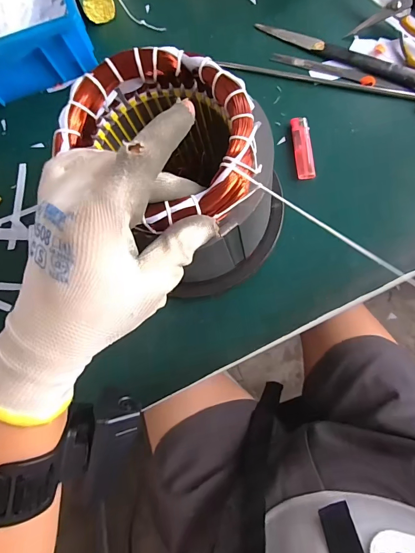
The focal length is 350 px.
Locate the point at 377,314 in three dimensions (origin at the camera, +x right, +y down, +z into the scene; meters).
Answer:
(0.534, 0.116, 1.069)

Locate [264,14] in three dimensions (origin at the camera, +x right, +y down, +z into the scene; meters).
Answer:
(0.080, -0.370, 0.442)

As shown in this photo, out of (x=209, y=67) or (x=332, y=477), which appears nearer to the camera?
(x=209, y=67)

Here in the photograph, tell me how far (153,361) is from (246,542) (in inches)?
8.65

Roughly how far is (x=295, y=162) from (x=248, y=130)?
190 mm

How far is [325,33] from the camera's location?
1.371 feet

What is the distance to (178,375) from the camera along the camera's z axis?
0.355 metres

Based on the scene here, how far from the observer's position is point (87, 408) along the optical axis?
0.264 meters

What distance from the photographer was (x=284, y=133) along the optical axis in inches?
15.58

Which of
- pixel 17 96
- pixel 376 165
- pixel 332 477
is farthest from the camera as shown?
pixel 17 96

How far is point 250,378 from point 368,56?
2.932ft

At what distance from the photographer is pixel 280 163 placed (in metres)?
0.385

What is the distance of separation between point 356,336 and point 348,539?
25.9 centimetres

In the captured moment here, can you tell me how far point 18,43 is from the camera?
0.395 meters

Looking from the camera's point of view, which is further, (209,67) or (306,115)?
(306,115)

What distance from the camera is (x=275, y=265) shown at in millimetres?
359

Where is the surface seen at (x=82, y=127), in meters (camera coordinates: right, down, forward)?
(-0.086, -0.104, 0.239)

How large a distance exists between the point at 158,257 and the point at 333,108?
33.1 centimetres

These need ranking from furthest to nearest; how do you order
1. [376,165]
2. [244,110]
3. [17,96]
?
[17,96]
[376,165]
[244,110]

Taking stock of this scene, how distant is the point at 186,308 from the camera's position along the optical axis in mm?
365

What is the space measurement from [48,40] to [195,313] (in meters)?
0.364

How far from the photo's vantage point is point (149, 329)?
1.180 feet

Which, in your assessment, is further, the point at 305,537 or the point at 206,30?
the point at 206,30
